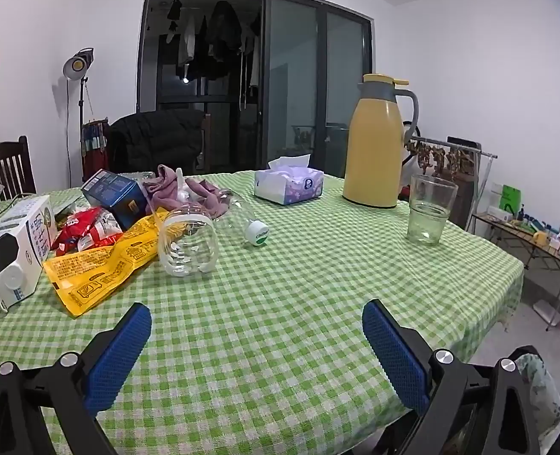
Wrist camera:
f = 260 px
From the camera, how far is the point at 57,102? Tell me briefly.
The camera depth at the point at 57,102 is 117.4 centimeters.
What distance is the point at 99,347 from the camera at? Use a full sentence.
Relative to the camera, the point at 99,347 sits at a depth of 6.8 centimeters.
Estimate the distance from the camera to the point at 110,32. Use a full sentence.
From the viewpoint of this photo, the point at 110,32 is 123.9 centimeters away.
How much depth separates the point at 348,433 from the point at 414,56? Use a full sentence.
How much farther the point at 414,56 is than the point at 348,433 from the camera: 203.4 centimeters.
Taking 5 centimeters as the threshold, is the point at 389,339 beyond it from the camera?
yes
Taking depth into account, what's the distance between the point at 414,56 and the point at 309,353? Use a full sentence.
distance from the point at 414,56 to the point at 309,353 is roughly 316.7 centimeters
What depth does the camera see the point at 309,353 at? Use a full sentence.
From the viewpoint of this photo, the point at 309,353 is 18.5 centimeters away.
